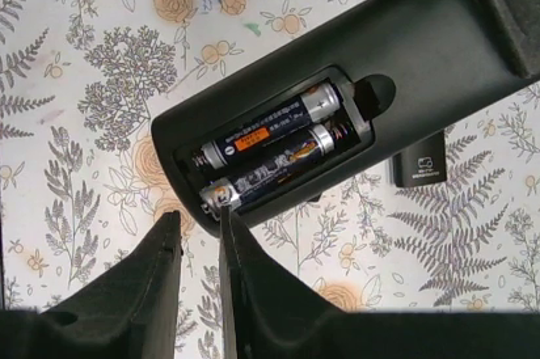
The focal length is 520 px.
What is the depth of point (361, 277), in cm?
38.7
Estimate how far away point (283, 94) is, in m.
0.149
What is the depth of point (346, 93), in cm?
14.6
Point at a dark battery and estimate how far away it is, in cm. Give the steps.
Position in the image: (319, 102)
Opposite edges: (196, 165), (337, 93)
Span in the image = √((337 − 196)² + (165 − 93)²) = 158 px
Physical span ≈ 4.6 cm
Depth = focal length × physical span ÷ span in the image = 520 × 4.6 ÷ 158 = 15.1 cm
